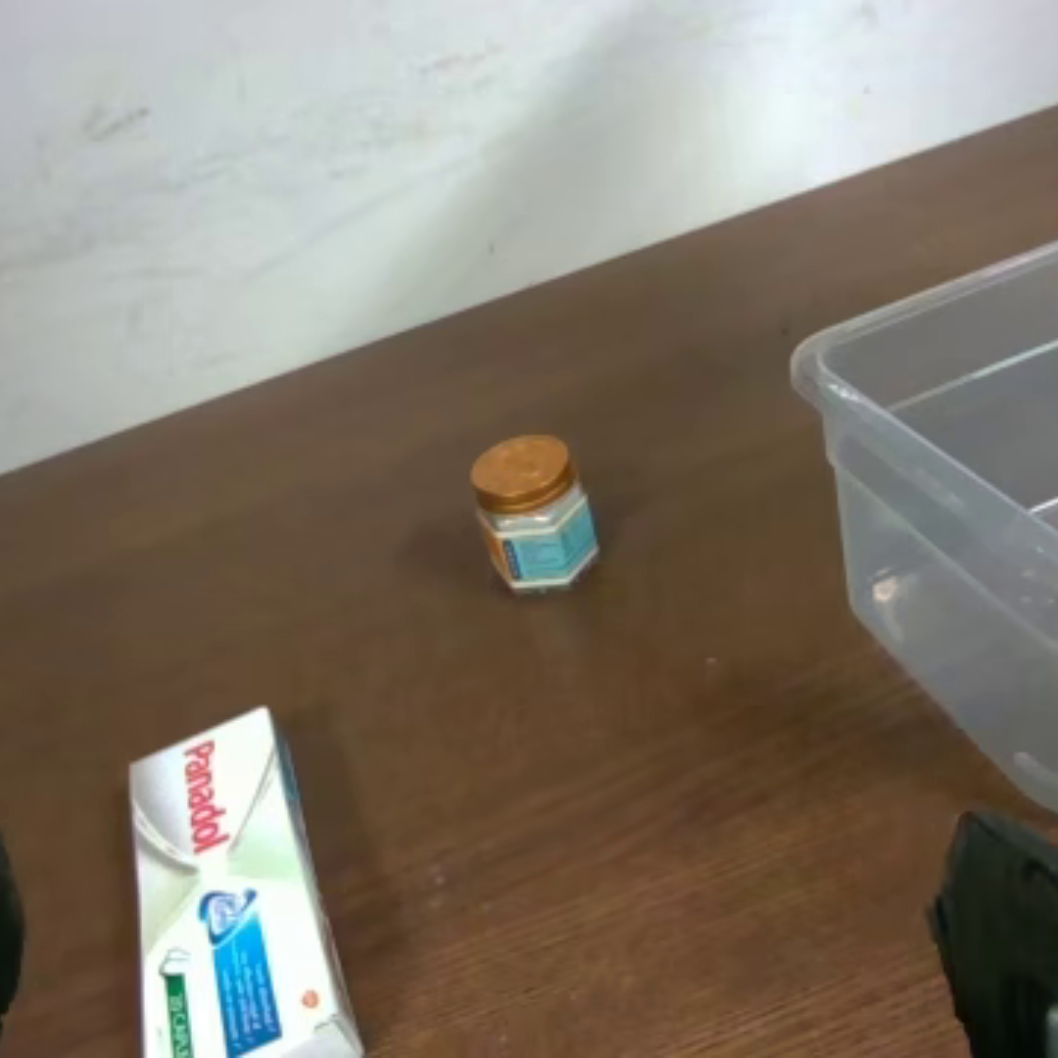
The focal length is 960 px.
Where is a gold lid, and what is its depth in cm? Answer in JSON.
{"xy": [521, 471], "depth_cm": 36.8}
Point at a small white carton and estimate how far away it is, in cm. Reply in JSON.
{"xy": [239, 974], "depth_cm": 24.8}
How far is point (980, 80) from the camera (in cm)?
63.1
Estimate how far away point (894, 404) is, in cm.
30.3
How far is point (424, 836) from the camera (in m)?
0.302
